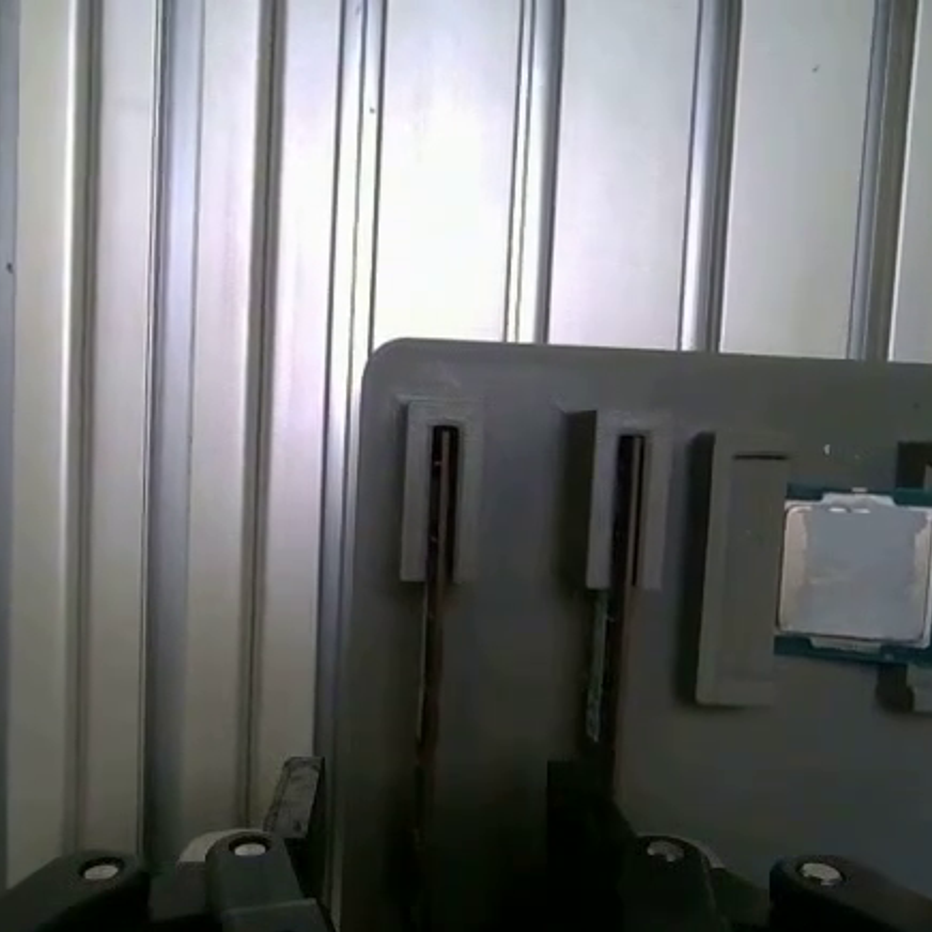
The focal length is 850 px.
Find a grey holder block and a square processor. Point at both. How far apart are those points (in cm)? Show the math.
Grey holder block: at (740, 464), depth: about 17.5 cm
Square processor: at (868, 554), depth: about 17.6 cm
Difference across the image: about 3.3 cm
Depth difference = 17.6 - 17.5 = 0.1 cm
Straight-line distance = sqrt(difference across the image^2 + depth difference^2) = sqrt(3.3^2 + 0.1^2) = 3.3 cm
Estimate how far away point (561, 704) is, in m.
0.186
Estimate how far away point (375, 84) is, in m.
0.184
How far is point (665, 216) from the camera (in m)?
0.186
